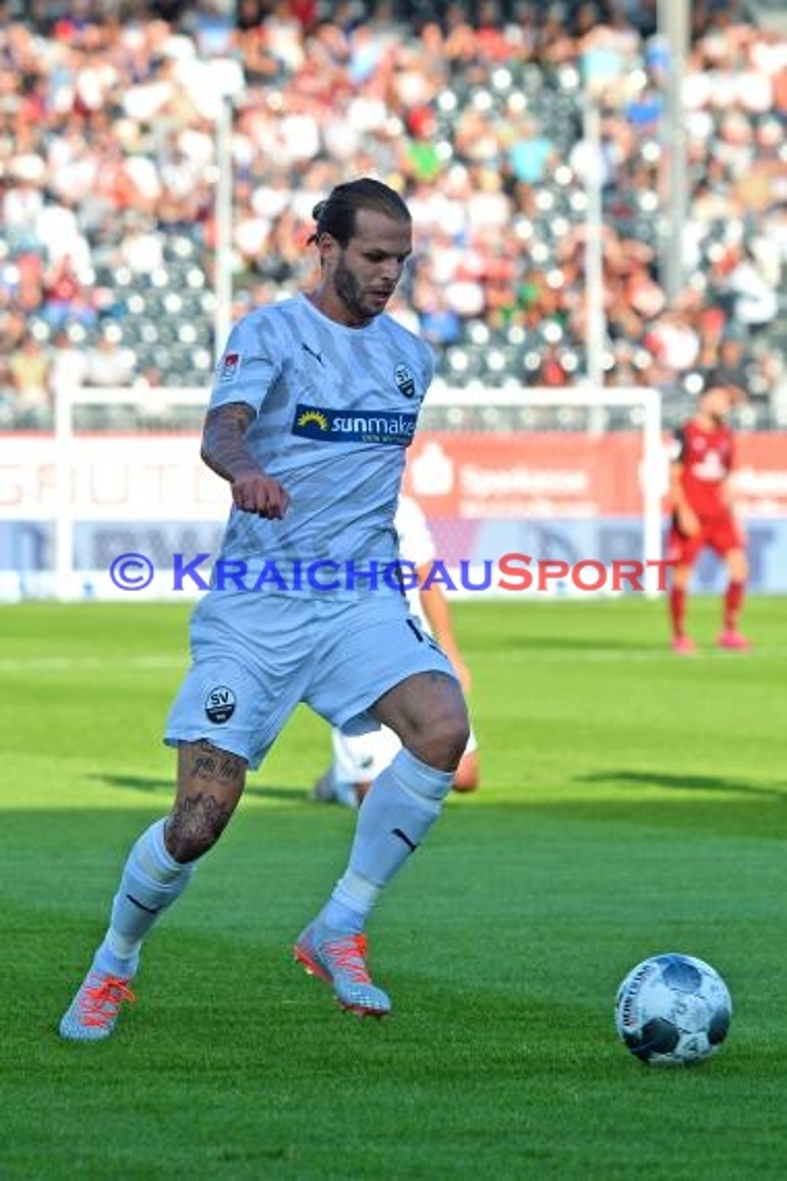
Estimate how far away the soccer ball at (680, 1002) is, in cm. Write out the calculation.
Opposite edges: (614, 1011), (732, 1011)
Physical span ≈ 27.3 cm
Span in the image = 732 − 614 = 118 px
Focal length ≈ 5910 px
Distance from the camera = focal length × physical span ÷ span in the image = 5910 × 27.3 ÷ 118 = 1367.3 cm
